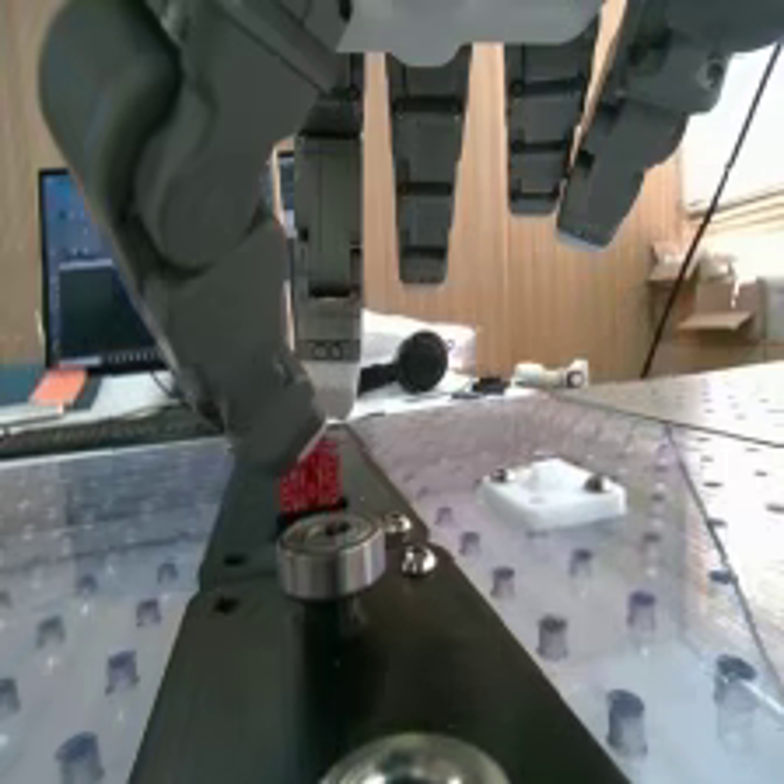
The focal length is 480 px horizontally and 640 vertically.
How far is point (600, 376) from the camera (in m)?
3.06
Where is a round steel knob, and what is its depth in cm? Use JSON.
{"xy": [337, 554], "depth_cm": 9.6}
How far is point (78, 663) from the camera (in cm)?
11.7
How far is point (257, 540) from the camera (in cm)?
15.3
